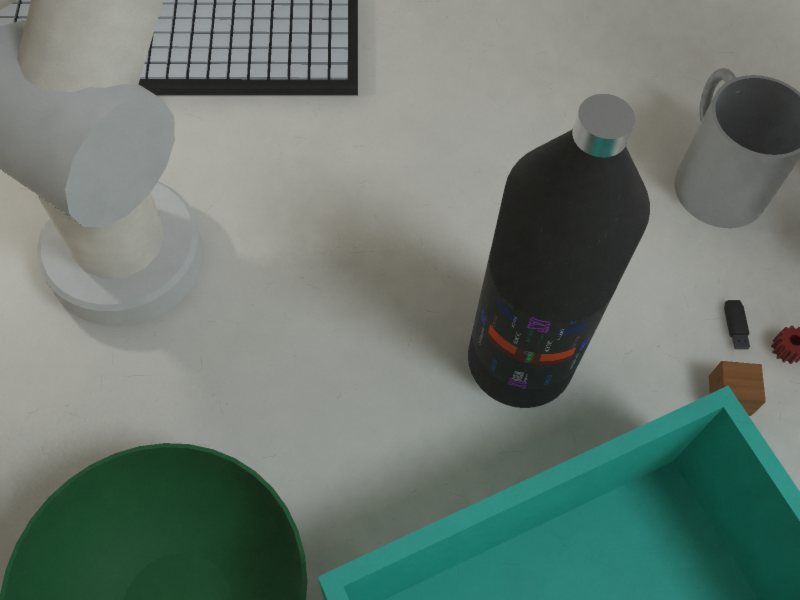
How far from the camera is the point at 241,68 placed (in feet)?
2.863

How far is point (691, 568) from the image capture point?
68.1cm

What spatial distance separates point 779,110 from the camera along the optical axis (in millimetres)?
789

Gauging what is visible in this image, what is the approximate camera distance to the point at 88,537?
652 mm

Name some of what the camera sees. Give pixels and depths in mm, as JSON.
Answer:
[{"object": "block", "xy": [740, 383], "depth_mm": 720}, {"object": "plug", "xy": [737, 324], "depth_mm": 770}]

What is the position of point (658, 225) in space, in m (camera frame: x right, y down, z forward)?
(0.231, -0.067, 0.824)

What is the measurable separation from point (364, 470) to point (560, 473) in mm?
179

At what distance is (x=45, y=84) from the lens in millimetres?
580

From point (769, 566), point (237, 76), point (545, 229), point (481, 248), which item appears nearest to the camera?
point (545, 229)

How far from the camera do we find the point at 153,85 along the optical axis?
86.4cm

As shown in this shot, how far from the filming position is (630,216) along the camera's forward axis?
528 millimetres

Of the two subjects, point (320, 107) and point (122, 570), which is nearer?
point (122, 570)

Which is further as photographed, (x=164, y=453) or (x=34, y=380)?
(x=34, y=380)

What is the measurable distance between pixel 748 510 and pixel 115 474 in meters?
0.440

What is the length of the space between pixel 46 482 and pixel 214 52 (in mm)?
426

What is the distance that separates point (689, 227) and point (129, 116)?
0.493 meters

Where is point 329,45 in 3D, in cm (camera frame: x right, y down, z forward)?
(-6.8, -24.7, 89.3)

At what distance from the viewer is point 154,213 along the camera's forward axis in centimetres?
73.0
